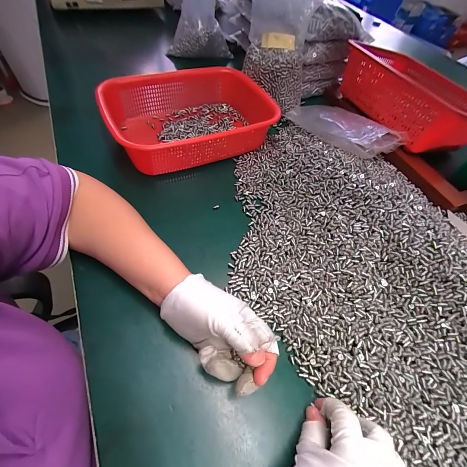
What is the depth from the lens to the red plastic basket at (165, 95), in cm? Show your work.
Edge pixels: (107, 128), (279, 107)
Physical size across the view ≈ 31.5 cm
Size in pixels = √((279 − 107)² + (128 − 107)²) = 173 px
Focal length ≈ 250 px
Depth = focal length × physical size ÷ size in pixels = 250 × 31.5 ÷ 173 = 45.5 cm
